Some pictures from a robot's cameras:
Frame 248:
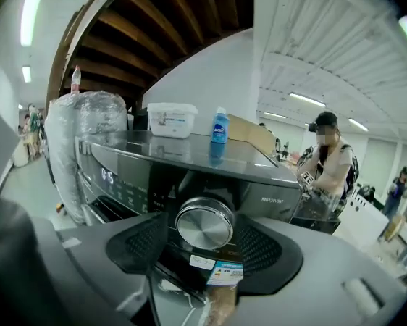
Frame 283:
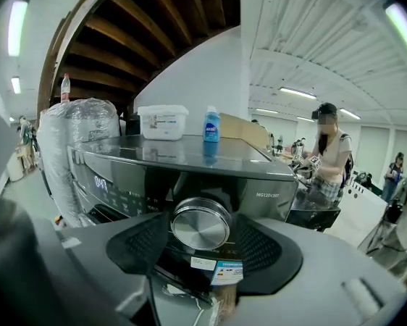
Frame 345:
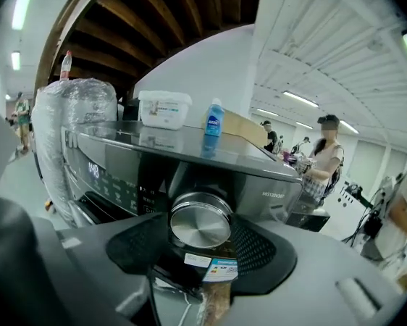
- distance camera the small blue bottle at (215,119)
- Close to 12.5 inches.
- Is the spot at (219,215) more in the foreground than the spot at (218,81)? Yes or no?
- yes
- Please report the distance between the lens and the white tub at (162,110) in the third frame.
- 11.4 inches from the camera.
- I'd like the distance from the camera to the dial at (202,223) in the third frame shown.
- Maybe 3.7 inches.
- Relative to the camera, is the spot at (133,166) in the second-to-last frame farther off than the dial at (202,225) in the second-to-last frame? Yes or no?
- yes
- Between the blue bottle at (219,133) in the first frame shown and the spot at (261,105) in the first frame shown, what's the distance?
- They're about 209.9 inches apart.
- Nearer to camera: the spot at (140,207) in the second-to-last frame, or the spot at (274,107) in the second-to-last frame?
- The spot at (140,207) in the second-to-last frame is closest.
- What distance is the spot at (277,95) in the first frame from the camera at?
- It's about 126.4 inches away.
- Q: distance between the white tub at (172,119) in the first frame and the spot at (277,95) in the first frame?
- My estimate is 183.5 inches.
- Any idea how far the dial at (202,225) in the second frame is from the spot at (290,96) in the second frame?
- Close to 198.2 inches.
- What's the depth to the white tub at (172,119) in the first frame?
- Around 12.5 inches.
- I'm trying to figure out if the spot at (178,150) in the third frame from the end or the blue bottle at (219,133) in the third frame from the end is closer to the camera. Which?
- The spot at (178,150) in the third frame from the end is the nearer one.
